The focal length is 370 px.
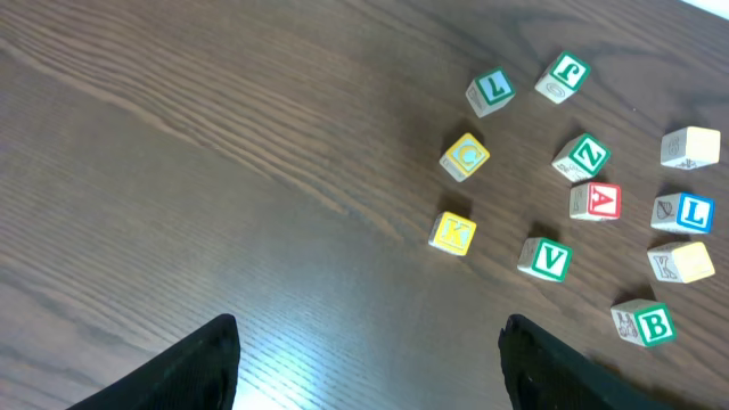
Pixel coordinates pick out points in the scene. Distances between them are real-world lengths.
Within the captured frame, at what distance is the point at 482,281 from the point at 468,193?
0.277ft

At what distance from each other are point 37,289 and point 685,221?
591mm

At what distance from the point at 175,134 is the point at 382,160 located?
203 millimetres

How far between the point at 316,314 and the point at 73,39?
0.370m

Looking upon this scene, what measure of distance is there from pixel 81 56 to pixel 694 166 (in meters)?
0.611

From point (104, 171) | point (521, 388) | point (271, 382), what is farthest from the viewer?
point (104, 171)

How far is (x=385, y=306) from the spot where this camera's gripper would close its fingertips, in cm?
25.4

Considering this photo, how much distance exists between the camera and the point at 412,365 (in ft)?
1.098

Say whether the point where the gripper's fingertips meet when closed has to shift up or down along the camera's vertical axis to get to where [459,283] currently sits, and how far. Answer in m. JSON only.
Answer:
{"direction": "down", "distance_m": 0.038}

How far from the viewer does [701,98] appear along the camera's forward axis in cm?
37.0

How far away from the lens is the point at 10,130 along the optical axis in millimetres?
359

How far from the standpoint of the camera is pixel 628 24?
37.9 centimetres

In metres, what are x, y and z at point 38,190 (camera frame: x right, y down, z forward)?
(-0.317, -0.014, 0.352)

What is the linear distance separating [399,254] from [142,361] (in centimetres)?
25.3

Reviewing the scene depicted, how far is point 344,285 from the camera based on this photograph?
343 millimetres

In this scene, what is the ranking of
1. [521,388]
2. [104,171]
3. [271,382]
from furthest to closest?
[104,171], [271,382], [521,388]

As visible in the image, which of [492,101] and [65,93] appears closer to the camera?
[492,101]

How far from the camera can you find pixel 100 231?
347 mm

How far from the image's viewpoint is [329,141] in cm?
36.0

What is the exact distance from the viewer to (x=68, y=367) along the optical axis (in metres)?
0.332

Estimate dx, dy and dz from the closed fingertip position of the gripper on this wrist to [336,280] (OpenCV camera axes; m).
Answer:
(-0.028, 0.036, 0.249)

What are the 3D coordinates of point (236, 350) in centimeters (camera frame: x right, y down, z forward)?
(-3.5, 3.8, 9.7)

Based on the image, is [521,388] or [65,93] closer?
[521,388]

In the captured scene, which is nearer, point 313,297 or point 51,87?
point 313,297

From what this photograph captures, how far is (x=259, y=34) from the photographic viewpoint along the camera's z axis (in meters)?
0.374

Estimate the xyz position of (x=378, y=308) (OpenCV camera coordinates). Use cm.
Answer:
(1.0, 9.4, 34.1)

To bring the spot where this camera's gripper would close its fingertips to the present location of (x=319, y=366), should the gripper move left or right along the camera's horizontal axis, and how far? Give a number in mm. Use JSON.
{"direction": "left", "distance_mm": 43}
